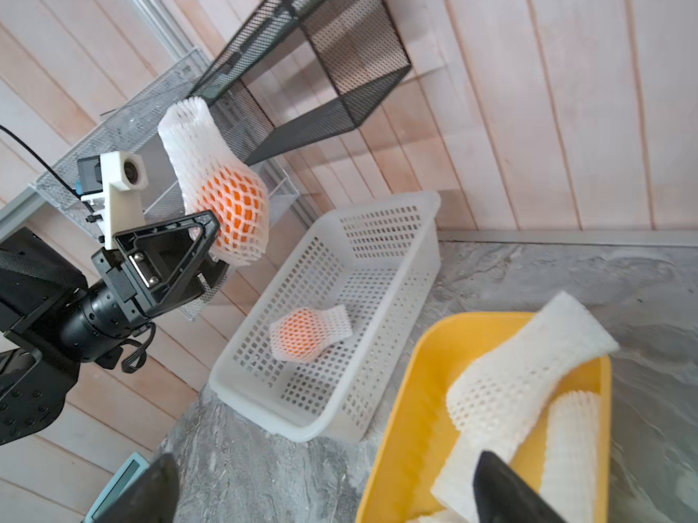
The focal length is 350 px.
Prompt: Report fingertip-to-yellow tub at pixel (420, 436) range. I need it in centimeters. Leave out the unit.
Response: 28.9

